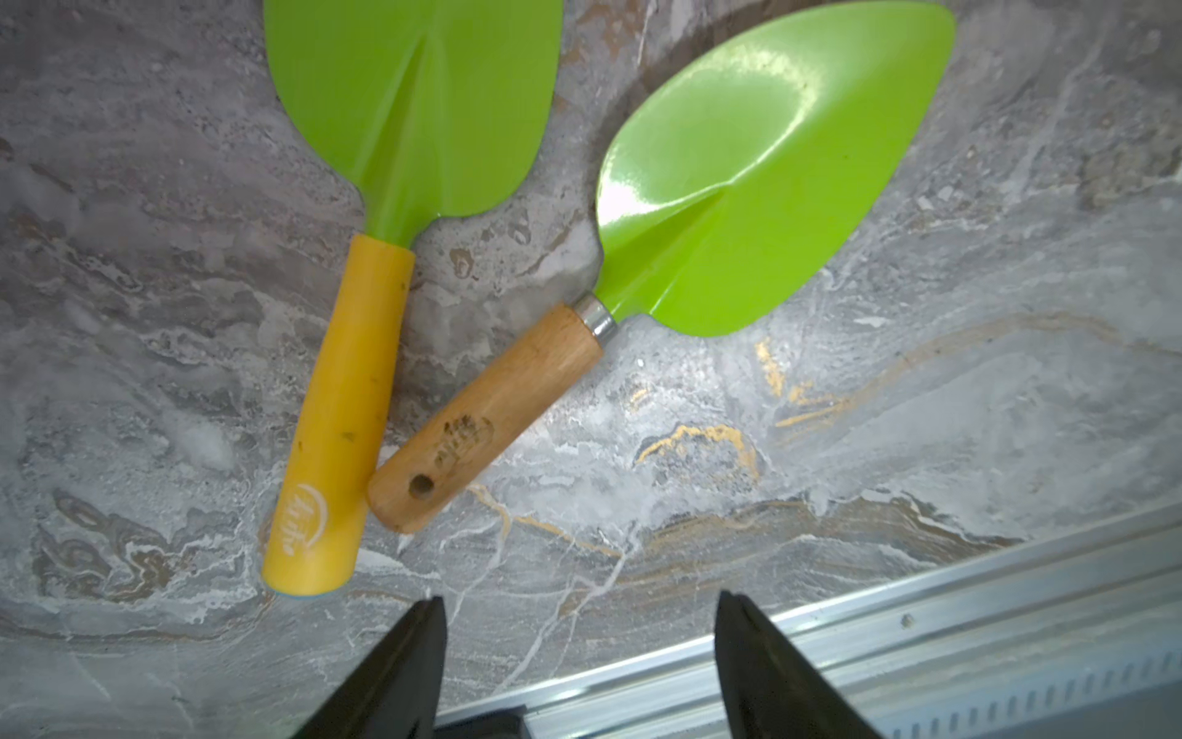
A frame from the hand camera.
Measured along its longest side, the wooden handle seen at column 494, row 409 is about 7.9 centimetres.
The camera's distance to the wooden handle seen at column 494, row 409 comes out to 11.8 centimetres.
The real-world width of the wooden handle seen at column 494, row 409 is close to 2.0 centimetres.
